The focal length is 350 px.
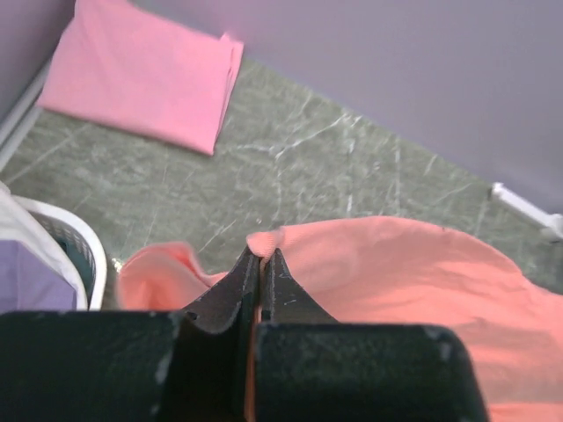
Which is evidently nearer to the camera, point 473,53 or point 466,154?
point 473,53

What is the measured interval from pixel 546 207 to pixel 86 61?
914 millimetres

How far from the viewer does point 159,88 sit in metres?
0.488

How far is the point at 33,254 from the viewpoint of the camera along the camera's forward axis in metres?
0.326

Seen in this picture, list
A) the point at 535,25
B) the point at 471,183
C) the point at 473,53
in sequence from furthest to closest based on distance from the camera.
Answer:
1. the point at 471,183
2. the point at 473,53
3. the point at 535,25

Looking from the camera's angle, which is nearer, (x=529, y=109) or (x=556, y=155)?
(x=529, y=109)

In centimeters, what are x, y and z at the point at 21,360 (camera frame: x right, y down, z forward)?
(-2.4, 1.4, 3.1)

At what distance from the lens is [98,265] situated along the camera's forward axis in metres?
0.343

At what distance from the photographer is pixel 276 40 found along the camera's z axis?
0.557m

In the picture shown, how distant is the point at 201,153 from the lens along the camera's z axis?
1.678 ft

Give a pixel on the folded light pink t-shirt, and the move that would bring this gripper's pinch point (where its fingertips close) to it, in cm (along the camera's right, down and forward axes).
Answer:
(140, 79), offset (-19.2, -20.7, 33.4)

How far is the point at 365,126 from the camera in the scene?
0.642 metres

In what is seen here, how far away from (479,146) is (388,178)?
18.9 centimetres

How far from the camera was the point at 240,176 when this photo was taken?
0.523 meters

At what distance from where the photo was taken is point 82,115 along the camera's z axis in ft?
1.493

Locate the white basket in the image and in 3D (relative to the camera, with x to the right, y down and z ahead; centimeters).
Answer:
(96, 263), at (-18.5, 5.0, 34.3)

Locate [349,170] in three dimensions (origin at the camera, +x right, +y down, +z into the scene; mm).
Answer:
(120, -73, 598)

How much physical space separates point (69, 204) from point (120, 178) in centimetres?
6.9

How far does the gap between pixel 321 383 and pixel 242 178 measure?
0.501m
